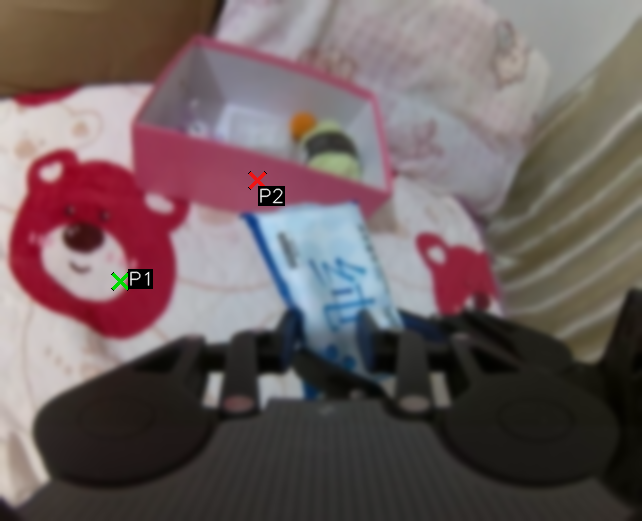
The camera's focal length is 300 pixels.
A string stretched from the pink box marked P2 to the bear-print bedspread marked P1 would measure 6.9 inches.
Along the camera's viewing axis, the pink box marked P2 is 11.6 inches out.
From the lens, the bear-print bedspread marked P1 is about 9.8 inches away.
